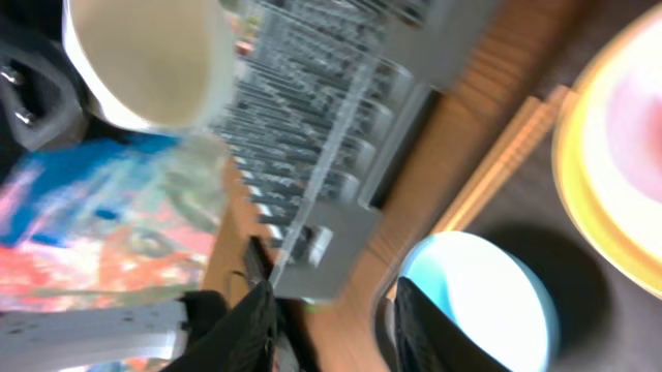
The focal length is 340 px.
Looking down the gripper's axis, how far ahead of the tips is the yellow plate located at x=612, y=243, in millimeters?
Approximately 104 mm
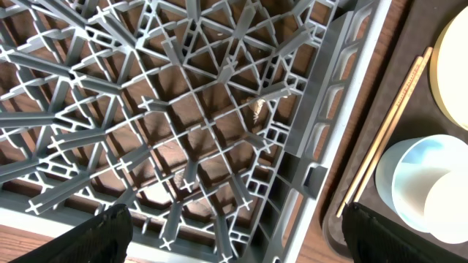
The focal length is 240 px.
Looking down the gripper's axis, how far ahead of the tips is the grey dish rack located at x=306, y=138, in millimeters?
Approximately 153 mm
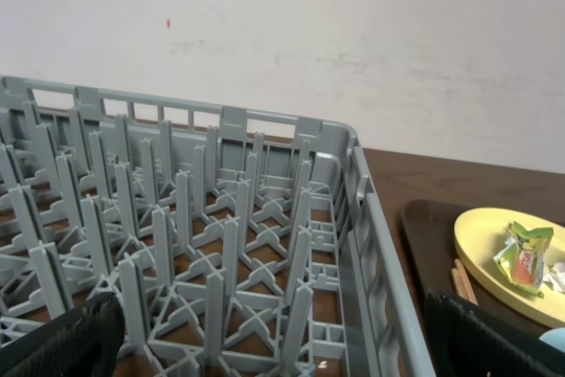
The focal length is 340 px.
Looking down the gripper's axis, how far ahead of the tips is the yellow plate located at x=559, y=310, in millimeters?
Approximately 171 mm
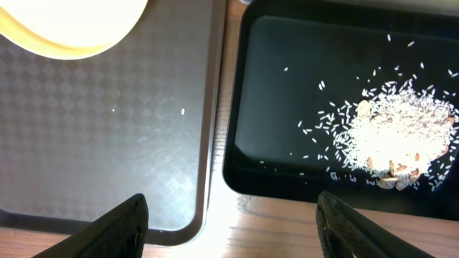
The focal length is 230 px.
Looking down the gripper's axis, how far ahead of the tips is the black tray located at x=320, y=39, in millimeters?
Approximately 178 mm
